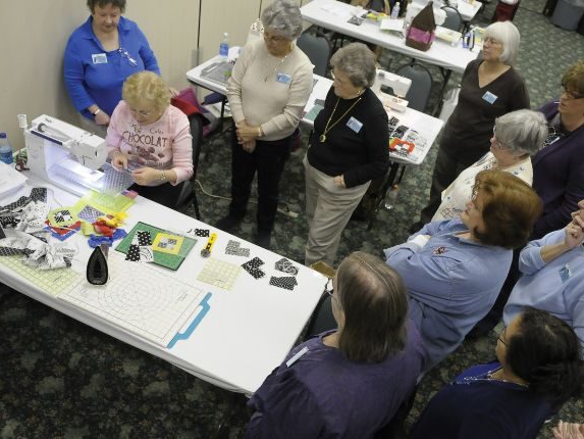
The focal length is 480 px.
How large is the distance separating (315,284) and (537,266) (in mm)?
979

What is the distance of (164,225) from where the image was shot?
236 centimetres

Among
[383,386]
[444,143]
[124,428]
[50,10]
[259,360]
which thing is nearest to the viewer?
[383,386]

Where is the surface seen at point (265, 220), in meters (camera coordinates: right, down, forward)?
(-0.18, 0.00, 3.34)

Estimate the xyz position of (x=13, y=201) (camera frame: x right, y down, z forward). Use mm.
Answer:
(-1299, -83, 2308)

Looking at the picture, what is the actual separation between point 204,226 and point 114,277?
1.65ft

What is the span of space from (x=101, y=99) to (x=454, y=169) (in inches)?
95.4

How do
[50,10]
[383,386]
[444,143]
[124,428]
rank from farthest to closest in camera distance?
[444,143] > [50,10] > [124,428] > [383,386]

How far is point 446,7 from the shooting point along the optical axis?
5.79 metres

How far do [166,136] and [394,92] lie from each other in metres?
2.08

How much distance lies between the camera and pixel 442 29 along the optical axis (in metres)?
5.30

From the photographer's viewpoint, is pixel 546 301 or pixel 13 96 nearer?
pixel 546 301

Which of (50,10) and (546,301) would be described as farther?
(50,10)

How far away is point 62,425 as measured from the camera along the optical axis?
2.29 m

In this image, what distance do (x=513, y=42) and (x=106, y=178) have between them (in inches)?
99.4

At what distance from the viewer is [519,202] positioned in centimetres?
168

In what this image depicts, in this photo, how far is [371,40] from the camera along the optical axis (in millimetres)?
4979

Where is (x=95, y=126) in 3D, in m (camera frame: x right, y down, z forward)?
(-1.24, -0.59, 3.10)

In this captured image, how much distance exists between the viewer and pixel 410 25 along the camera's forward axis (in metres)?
4.95

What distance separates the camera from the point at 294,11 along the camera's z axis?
252 centimetres

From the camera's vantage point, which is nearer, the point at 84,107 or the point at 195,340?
the point at 195,340

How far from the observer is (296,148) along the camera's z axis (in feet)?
14.6

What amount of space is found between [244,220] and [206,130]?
1048 millimetres
